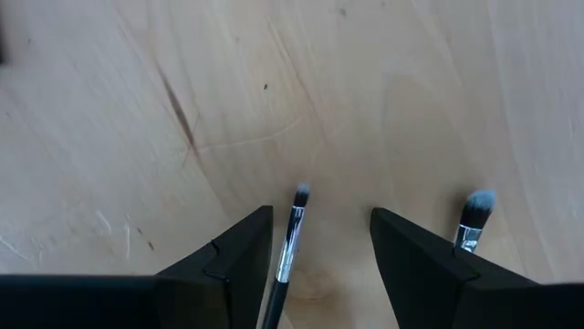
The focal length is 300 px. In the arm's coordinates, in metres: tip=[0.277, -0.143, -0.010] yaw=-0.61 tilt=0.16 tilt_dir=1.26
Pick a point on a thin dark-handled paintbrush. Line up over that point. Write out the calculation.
Thin dark-handled paintbrush: at (291, 239)
Spot straight below the gripper: (322, 218)
Gap right in the image ≈ -0.011 m
Gap up in the image ≈ -0.008 m
Image right, in the arm's axes = (cos(yaw), sin(yaw)) = (cos(-0.61), sin(-0.61)) = (0.820, -0.573)
Image up, in the arm's axes = (-sin(yaw), cos(yaw)) = (0.573, 0.820)
Move = gap right * image right + gap up * image up = -0.011 * (0.820, -0.573) + (-0.008) * (0.573, 0.820) = (-0.014, 0.000) m
Target = tip + move = (0.277, -0.143) + (-0.014, 0.000) = (0.263, -0.143) m
Length of the move = sqrt((-0.014)^2 + 0.000^2) = 0.014 m
Lined up before moving (within 0.02 m)? 0.014 < 0.02, so yes
